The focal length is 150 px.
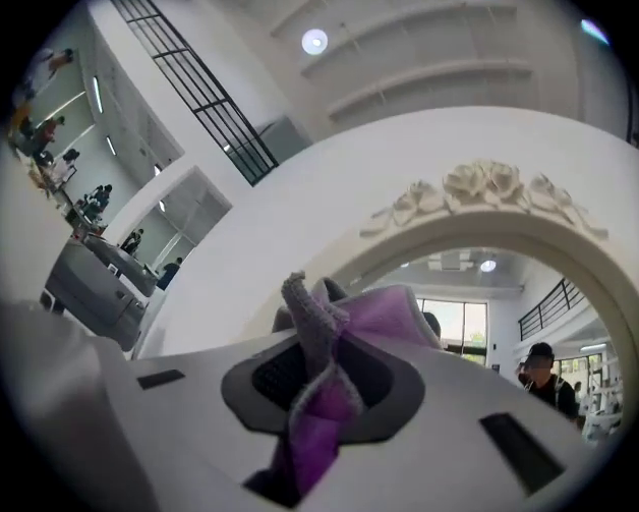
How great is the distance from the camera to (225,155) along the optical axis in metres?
1.771

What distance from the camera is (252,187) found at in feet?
6.974

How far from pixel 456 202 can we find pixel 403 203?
0.062 m

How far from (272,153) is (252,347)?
3380mm

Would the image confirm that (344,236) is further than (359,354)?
Yes

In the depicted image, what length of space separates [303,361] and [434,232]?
0.183 metres

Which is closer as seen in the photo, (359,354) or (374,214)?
(359,354)

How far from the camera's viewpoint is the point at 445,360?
5.1 cm

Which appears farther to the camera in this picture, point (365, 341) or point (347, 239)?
point (347, 239)

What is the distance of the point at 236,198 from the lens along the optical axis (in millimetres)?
1958

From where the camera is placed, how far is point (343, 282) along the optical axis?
0.180m

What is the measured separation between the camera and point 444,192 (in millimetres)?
141

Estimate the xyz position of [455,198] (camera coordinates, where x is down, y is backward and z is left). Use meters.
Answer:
(-0.064, -0.132, -0.153)

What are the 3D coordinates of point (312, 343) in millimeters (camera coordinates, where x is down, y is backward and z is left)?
(51, -83, 4)

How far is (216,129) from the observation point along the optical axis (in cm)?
175.7

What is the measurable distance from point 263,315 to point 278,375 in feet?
0.399

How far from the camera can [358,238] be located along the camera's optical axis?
0.596ft

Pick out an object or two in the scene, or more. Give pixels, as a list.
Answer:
- cloth (348,321)
- mirror (505,290)
